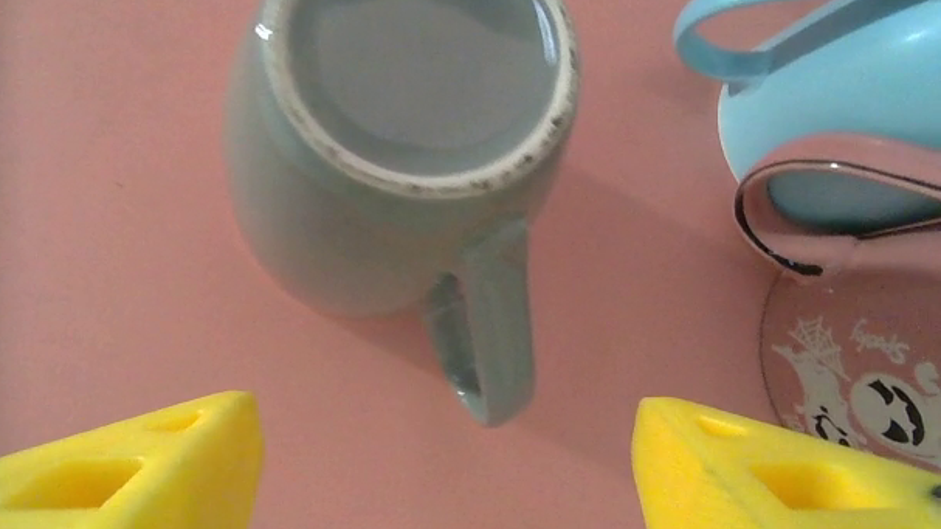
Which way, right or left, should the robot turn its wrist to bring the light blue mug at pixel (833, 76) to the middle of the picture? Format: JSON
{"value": "right"}

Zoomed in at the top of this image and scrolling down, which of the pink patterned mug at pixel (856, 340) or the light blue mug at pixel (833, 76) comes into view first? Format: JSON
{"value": "the light blue mug"}

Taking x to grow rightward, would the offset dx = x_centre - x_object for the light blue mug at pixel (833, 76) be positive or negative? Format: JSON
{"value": "negative"}

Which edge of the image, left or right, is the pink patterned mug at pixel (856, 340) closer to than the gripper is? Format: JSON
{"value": "right"}

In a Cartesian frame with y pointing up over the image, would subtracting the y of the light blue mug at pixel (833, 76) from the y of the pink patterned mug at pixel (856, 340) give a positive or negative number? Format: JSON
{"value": "negative"}

